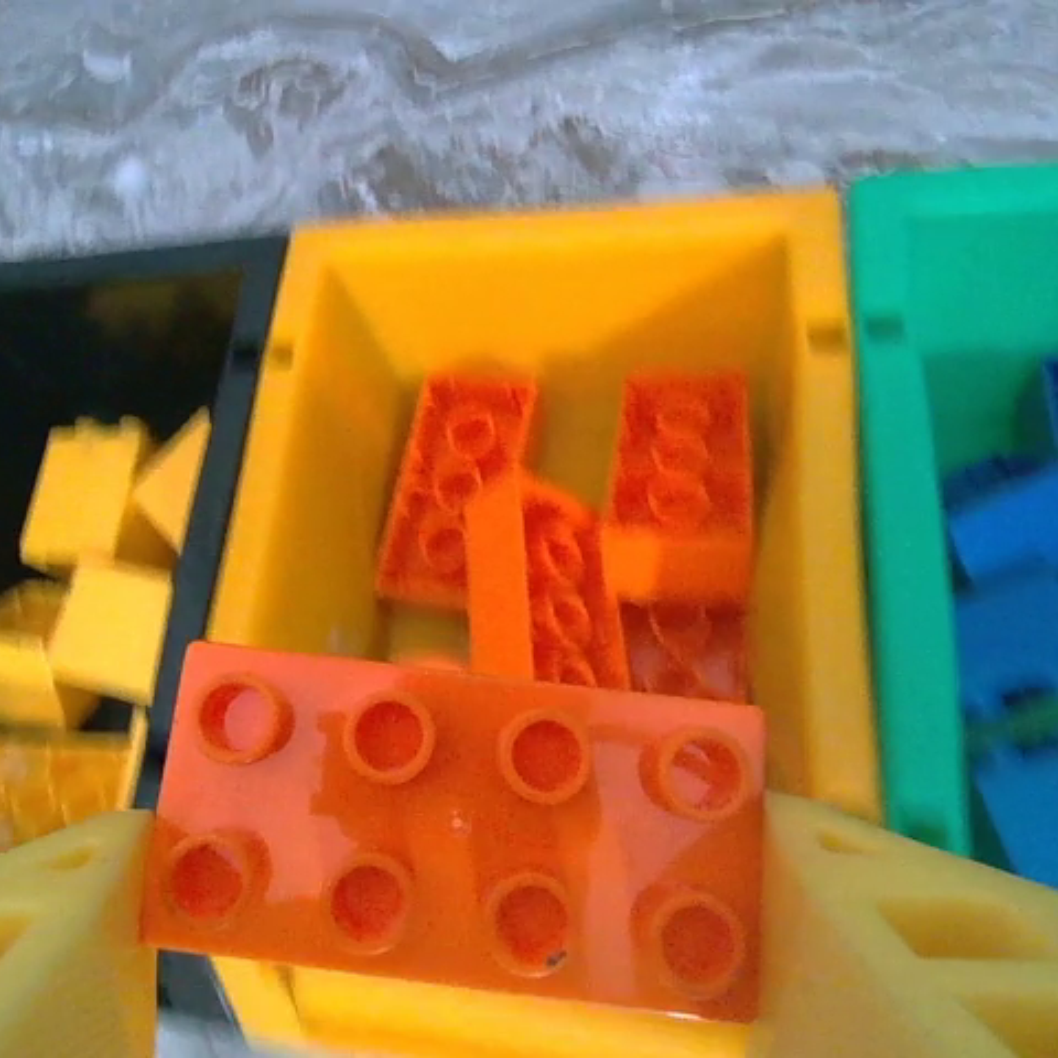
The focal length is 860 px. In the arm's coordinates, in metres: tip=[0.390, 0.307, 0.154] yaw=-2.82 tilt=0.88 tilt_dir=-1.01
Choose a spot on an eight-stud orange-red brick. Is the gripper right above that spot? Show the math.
Eight-stud orange-red brick: at (461, 829)
Going straight down, the gripper lands at: (449, 855)
Error right in the picture ≈ 0.004 m
Error up in the picture ≈ 0.002 m
Picture right, in the arm's axes = (cos(yaw), sin(yaw)) = (cos(-2.82), sin(-2.82)) = (-0.949, -0.316)
Picture up, in the arm's axes = (-sin(yaw), cos(yaw)) = (0.316, -0.949)
Move = error right × picture right + error up × picture up = 0.004 × (-0.949, -0.316) + 0.002 × (0.316, -0.949) = (-0.003, -0.003) m
Target = tip + move = (0.390, 0.307) + (-0.003, -0.003) = (0.387, 0.304) m
Length of the move = √((-0.003)² + (-0.003)²) = 0.004 m
Lined up (within 0.02 m)? 0.004 < 0.02, so yes
